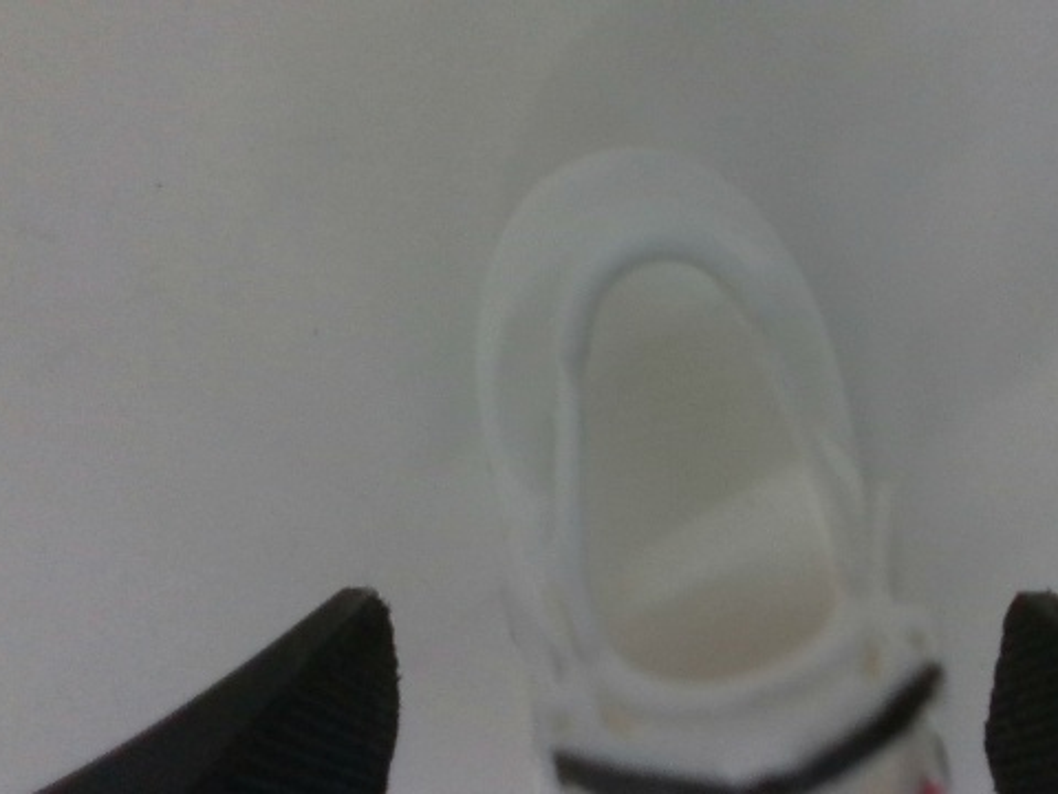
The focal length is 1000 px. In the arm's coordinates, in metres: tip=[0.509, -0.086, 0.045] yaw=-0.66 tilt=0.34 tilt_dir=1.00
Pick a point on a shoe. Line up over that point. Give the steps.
Shoe: at (677, 444)
Where the gripper would land: (694, 597)
Gap right in the image ≈ -0.003 m
Gap up in the image ≈ 0.023 m
Image right, in the arm's axes = (cos(yaw), sin(yaw)) = (cos(-0.66), sin(-0.66)) = (0.790, -0.613)
Image up, in the arm's axes = (-sin(yaw), cos(yaw)) = (0.613, 0.790)
Move = gap right · image right + gap up · image up = -0.003 · (0.790, -0.613) + 0.023 · (0.613, 0.790) = (0.012, 0.020) m
Target = tip + move = (0.509, -0.086) + (0.012, 0.020) = (0.521, -0.066) m
Distance to move = √(0.012² + 0.020²) = 0.023 m
Lined up to begin with (within 0.02 m)? 0.023 ≥ 0.02, so no
